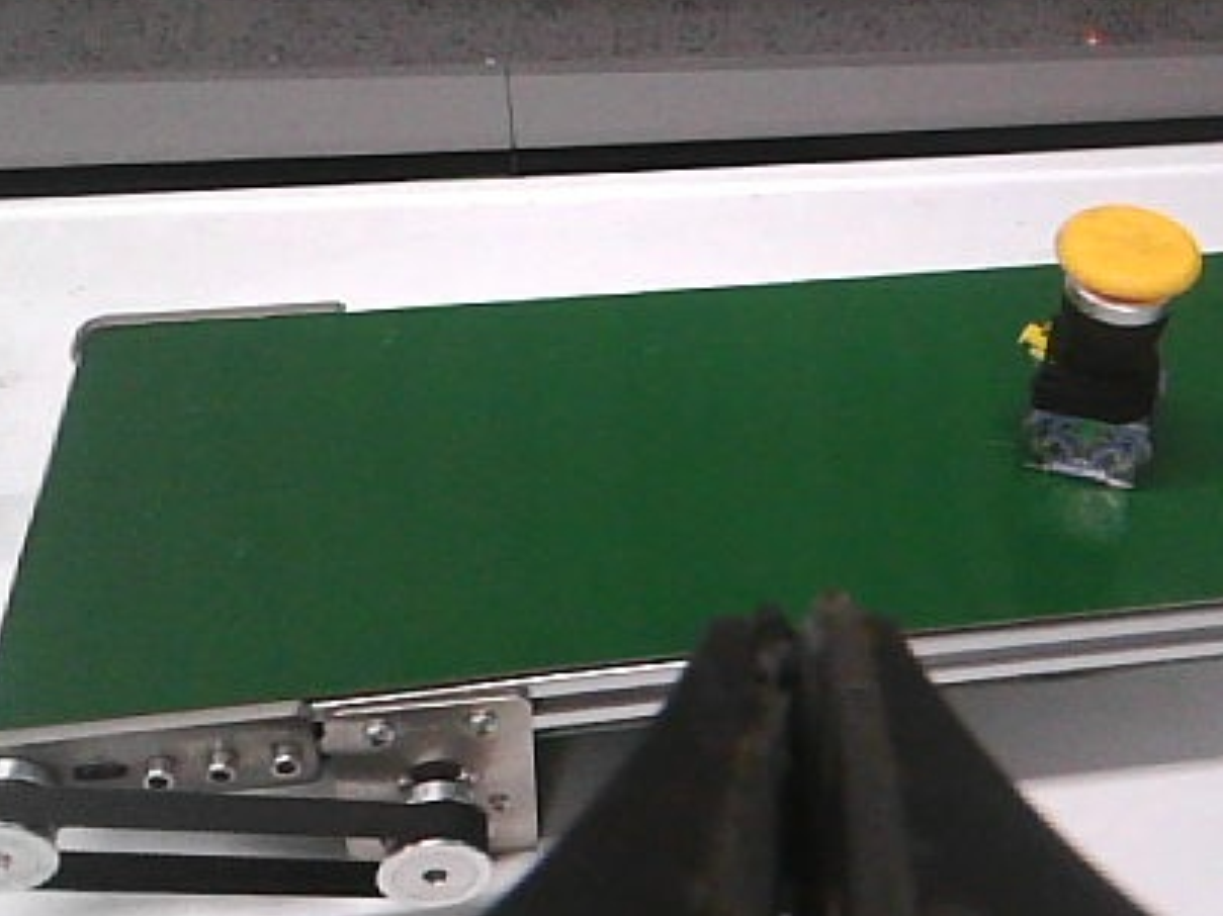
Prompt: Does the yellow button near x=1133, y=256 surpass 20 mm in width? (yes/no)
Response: yes

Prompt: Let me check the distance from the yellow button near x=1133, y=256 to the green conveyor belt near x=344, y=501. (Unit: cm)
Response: approx. 22.4 cm

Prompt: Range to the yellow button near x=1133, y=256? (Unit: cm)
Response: approx. 40.0 cm

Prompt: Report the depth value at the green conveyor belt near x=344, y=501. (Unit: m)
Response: approx. 0.408 m

